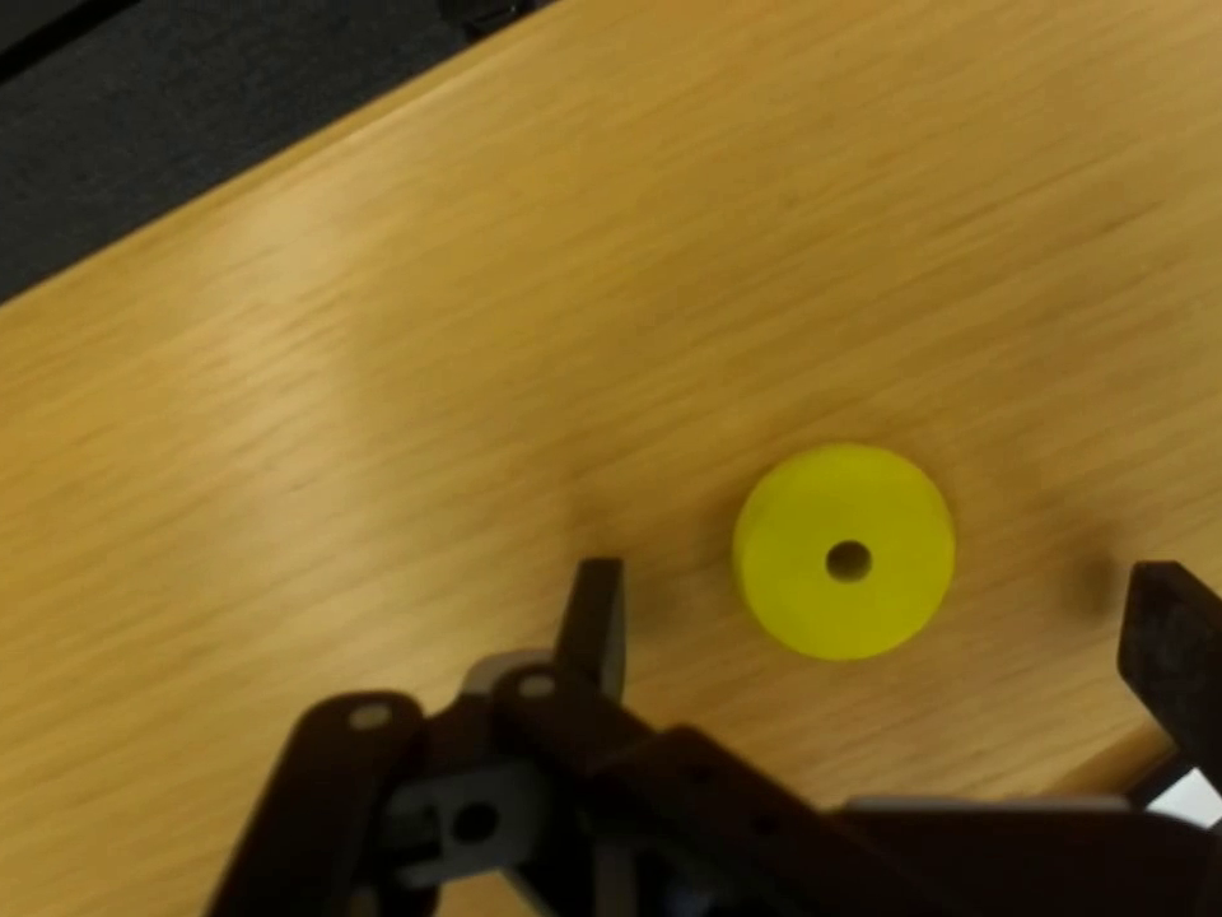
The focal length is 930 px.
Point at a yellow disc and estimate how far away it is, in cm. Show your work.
Location: (838, 521)
Edges: (732, 552), (955, 552)
Span in pixels = 955 − 732 = 223 px
Real span ≈ 3.5 cm
Distance from the camera = focal length × real span ÷ span in pixels = 930 × 3.5 ÷ 223 = 14.6 cm
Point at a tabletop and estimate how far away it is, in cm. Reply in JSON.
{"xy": [901, 229], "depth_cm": 14.8}
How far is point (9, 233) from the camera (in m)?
0.979
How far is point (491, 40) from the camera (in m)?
0.140
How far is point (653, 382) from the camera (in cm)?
15.4
